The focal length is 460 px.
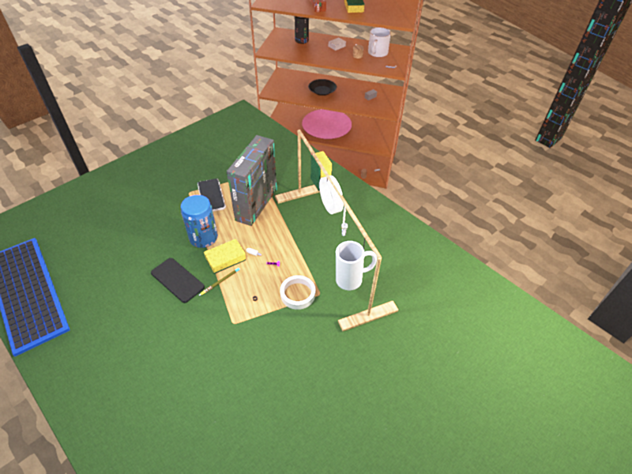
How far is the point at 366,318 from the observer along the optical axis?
47.13 inches

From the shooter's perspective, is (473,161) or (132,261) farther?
(473,161)

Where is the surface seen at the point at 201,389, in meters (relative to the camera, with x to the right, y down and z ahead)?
(-0.266, 0.354, 1.080)

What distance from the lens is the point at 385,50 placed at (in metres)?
2.085

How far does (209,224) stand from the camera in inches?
51.25

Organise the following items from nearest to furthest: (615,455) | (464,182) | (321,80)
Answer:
(615,455)
(321,80)
(464,182)

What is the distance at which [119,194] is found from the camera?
149.7 cm

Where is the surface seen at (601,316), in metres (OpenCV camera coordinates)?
(1.169, 0.325, 1.898)

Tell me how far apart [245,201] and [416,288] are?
54.3 cm

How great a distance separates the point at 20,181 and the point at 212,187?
61.30 inches

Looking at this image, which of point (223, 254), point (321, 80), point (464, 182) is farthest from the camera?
point (464, 182)

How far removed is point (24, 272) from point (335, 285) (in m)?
0.853

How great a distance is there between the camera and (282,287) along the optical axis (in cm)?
124.2

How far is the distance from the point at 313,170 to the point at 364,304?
15.61 inches

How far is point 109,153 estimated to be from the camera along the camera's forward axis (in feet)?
8.604

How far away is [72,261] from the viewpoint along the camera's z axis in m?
1.316

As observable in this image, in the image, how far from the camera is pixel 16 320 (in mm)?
1171

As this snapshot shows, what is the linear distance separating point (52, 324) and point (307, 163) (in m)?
0.908

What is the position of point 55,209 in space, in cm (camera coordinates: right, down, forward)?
(-81.3, -8.5, 144.8)

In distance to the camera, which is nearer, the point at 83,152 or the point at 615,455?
the point at 615,455

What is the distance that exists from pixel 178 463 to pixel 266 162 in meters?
0.815

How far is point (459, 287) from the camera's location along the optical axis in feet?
4.205
